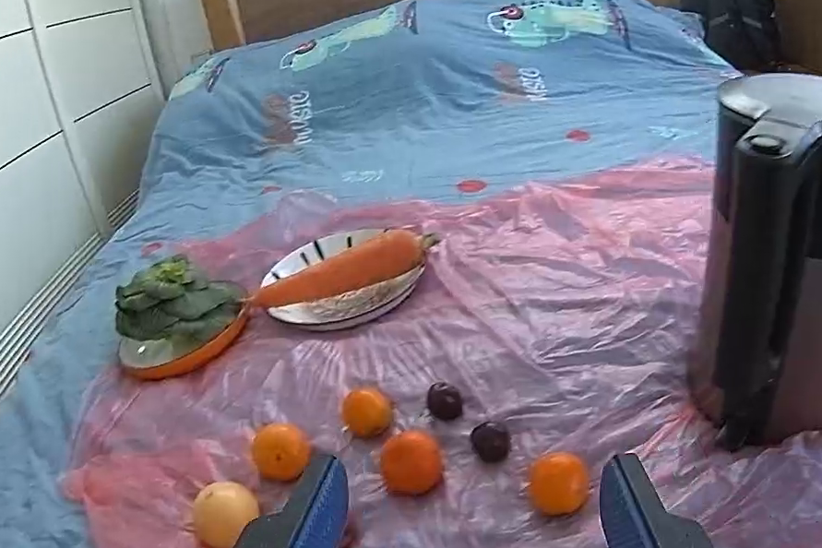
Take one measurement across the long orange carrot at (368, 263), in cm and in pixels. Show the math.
True span ≈ 18.9 cm
Endpoints: (273, 306), (432, 235)
Apparent span = sqrt((432 - 273)^2 + (306 - 235)^2) = 174 px
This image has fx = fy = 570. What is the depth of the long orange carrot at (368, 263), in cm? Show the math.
Distance = focal length * true span / apparent span = 570 * 18.9 / 174 = 61.9 cm
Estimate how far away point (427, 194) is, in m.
0.779
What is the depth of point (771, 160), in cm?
21.6
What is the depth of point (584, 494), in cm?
34.7
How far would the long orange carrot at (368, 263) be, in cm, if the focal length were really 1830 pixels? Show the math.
Distance = focal length * true span / apparent span = 1830 * 18.9 / 174 = 198.8 cm
